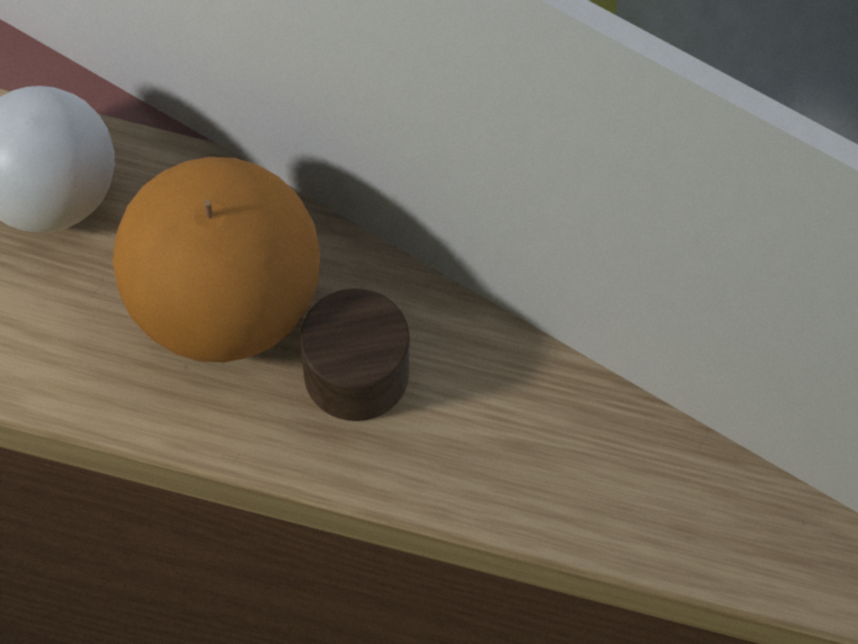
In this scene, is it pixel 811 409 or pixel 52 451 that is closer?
pixel 811 409

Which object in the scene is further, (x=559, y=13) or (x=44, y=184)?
(x=44, y=184)

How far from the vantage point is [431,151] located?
76.2 cm

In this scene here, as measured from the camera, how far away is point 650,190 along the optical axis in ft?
2.277

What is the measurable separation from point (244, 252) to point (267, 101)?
0.068 m

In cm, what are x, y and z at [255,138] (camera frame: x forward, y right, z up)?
(84.1, -6.8, 7.2)

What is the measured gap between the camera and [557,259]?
77.5 centimetres

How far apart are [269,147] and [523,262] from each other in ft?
0.386

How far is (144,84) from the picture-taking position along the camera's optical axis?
0.860m

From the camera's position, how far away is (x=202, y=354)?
79.2cm

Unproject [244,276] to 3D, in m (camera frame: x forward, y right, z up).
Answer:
(0.771, -0.067, 0.016)

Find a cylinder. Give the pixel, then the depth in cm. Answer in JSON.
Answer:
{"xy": [355, 354], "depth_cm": 79.2}

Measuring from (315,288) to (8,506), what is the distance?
96.4cm

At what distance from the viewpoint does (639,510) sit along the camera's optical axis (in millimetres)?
805

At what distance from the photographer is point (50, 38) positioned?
87.7 cm

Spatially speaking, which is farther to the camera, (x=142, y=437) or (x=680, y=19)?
(x=680, y=19)

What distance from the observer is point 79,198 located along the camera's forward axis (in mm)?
815

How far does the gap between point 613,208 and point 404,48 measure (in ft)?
0.289
